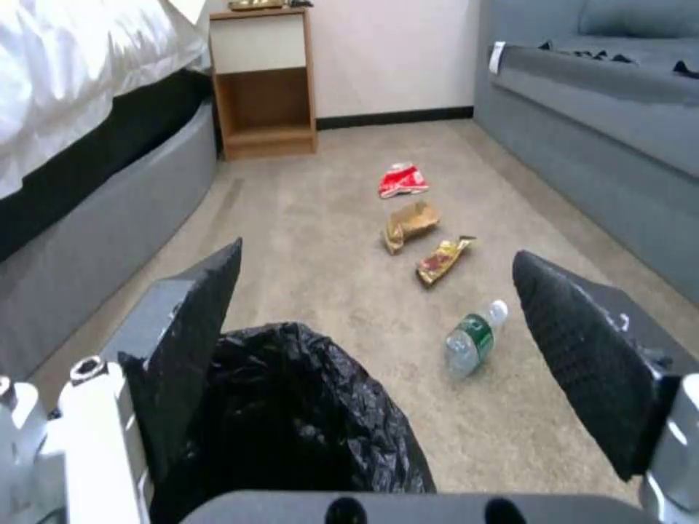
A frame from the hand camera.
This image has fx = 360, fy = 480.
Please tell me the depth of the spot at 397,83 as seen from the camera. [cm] About 177.8 cm from the camera.
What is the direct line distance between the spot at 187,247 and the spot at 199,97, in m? Around 0.669 m, point to point.
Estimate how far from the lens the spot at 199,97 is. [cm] 142.5 cm from the camera.
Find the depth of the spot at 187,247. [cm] About 97.6 cm.
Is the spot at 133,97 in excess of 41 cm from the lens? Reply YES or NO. YES
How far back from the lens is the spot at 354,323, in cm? Somewhere near 72.2 cm.
